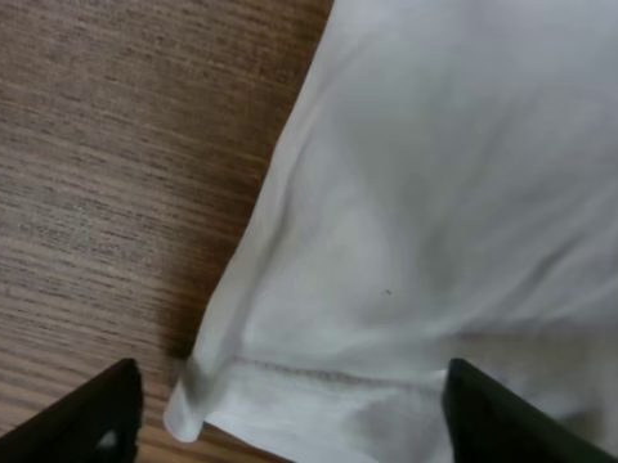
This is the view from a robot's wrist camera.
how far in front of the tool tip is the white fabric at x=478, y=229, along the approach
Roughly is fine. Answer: 1 cm
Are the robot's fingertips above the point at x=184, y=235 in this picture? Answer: no
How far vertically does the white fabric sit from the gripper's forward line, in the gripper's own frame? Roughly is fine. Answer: up 3 cm
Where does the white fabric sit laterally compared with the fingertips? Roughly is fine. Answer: right 4 cm
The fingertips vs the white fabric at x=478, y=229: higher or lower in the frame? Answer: lower
